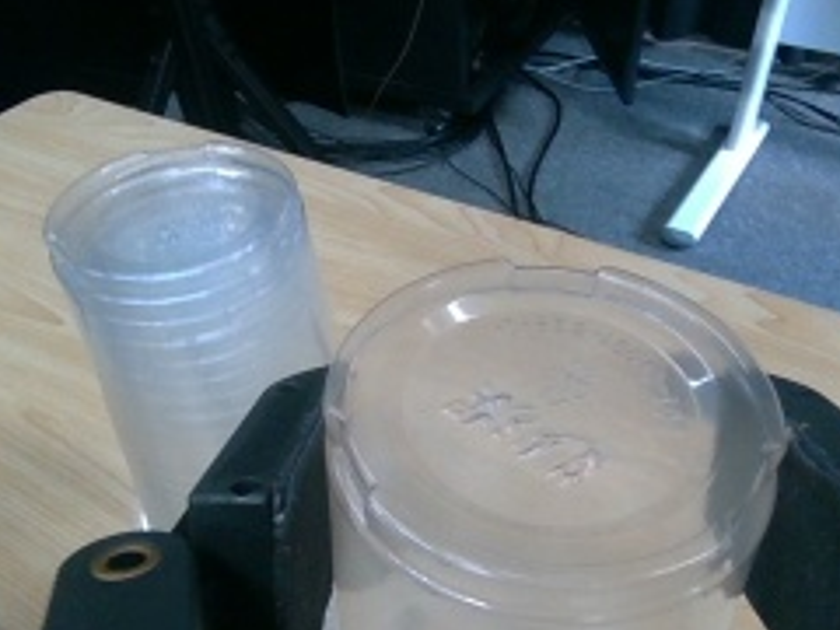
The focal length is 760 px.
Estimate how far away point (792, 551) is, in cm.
8.2
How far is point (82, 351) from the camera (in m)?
0.391
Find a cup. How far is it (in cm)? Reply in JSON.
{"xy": [176, 232], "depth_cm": 14.4}
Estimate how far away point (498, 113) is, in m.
1.835
